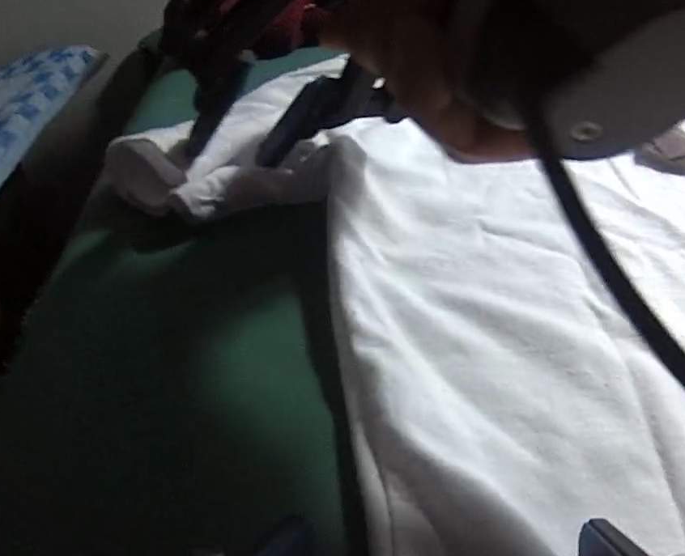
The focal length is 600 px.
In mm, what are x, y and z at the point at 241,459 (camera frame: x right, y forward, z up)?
(-33, 185, -56)

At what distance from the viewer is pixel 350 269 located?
0.733 feet

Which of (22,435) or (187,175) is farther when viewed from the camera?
(187,175)

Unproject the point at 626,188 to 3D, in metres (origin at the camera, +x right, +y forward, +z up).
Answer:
(0.140, 0.279, 0.049)

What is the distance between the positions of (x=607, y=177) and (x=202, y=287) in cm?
20.4

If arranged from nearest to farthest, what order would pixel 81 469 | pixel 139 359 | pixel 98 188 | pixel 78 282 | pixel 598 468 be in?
pixel 598 468 → pixel 81 469 → pixel 139 359 → pixel 78 282 → pixel 98 188

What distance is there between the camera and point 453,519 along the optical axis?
0.15m

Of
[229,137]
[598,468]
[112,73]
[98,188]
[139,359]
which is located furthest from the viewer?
[112,73]

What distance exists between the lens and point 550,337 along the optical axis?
208 millimetres

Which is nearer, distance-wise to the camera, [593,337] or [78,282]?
[593,337]

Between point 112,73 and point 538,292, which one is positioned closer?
point 538,292

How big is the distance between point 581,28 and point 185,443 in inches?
6.63

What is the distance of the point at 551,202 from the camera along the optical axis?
0.892 feet

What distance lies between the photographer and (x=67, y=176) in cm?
71.5

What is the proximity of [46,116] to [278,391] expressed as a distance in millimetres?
405

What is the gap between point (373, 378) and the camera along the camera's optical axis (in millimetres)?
189

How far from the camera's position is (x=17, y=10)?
0.58m

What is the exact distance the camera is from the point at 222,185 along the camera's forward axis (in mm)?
267

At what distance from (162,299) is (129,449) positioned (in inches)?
2.82

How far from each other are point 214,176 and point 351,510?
164 millimetres

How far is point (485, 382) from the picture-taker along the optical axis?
19.5 cm

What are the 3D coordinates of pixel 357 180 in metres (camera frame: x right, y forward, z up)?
(0.006, 0.257, 0.042)

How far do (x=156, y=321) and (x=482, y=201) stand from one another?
0.498 ft
